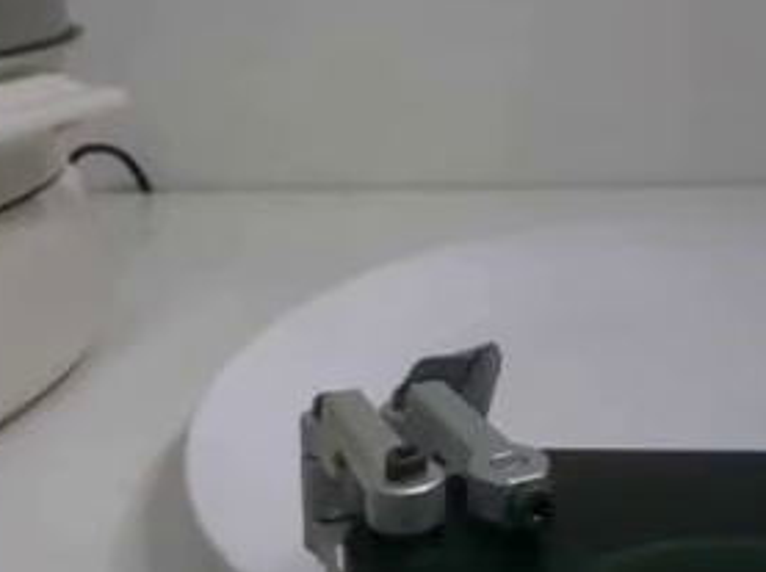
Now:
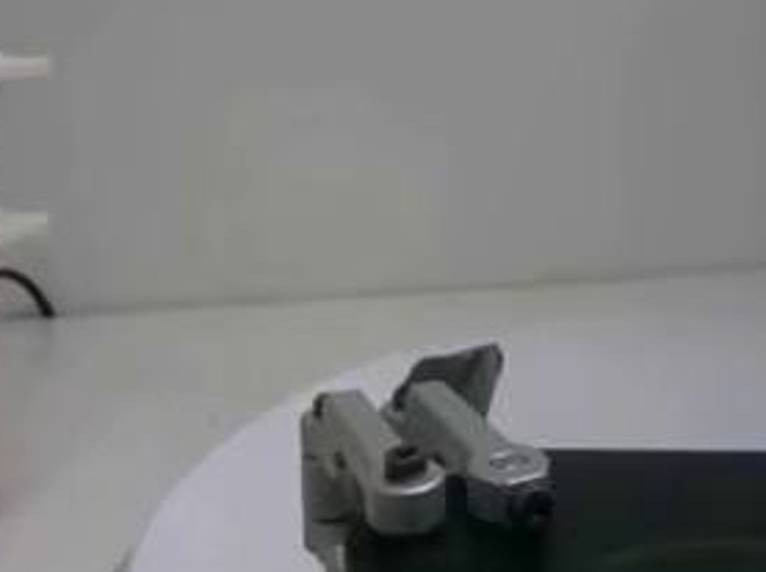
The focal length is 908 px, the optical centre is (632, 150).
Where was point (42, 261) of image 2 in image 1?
[138, 136]
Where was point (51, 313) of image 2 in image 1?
[147, 186]
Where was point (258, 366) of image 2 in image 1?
[331, 246]
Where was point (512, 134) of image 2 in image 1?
[585, 32]
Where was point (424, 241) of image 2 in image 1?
[495, 136]
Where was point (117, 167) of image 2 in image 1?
[205, 49]
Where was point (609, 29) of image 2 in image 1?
out of view
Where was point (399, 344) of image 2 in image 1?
[465, 233]
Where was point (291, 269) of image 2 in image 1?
[367, 156]
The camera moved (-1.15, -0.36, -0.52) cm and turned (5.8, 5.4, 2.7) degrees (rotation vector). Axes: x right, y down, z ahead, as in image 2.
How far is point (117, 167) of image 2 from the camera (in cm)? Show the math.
In image 1: (205, 49)
Lens distortion: small
With the camera's turn undone = (205, 49) rotated by (-5.8, -5.4, -2.7) degrees = (96, 162)
Disparity in x = 96 - 117 = -21 px
Pixels from centre = 96 - 632 = -536 px
Depth = (focal length * move right - pixels from centre * move ahead) / disparity = (908 * (-1.15) - (-536) * (-0.52)) / (-21) = (-1044.2 - 278.72) / (-21) = -1322.92 / (-21) = 63.0 cm
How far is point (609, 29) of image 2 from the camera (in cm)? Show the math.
In image 1: out of view, so can't triangulate
Depth: about 64.0 cm
